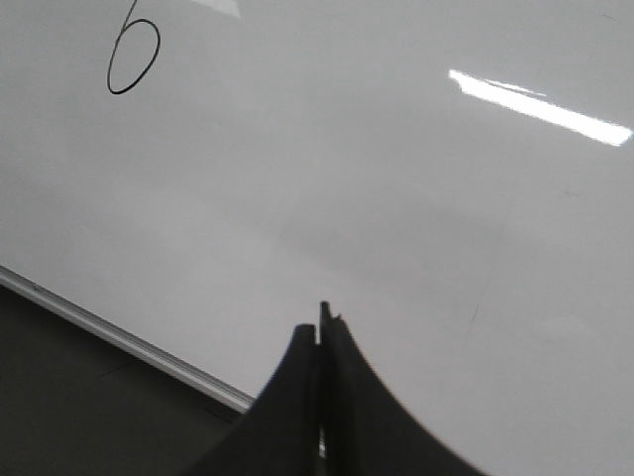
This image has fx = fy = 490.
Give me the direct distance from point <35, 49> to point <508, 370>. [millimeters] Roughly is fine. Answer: approximately 445 millimeters
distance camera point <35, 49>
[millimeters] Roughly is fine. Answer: approximately 408 millimeters
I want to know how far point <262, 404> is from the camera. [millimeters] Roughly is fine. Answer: approximately 79 millimeters
